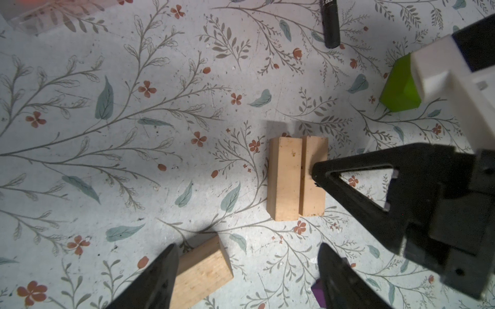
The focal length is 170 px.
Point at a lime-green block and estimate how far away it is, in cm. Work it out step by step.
Position in the image: (399, 97)
Edge pixels: (392, 67), (402, 110)
Span in pixels = √((402 − 392)² + (110 − 67)²) = 44 px
Real span ≈ 5.5 cm
Depth = focal length × real span / span in pixels = 170 × 5.5 / 44 = 21.2 cm
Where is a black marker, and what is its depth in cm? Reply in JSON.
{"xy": [334, 29], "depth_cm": 19.5}
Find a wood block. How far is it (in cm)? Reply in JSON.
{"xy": [205, 273], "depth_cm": 15.0}
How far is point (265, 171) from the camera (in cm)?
19.2
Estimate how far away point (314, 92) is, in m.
0.205
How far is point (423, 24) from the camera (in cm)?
24.5
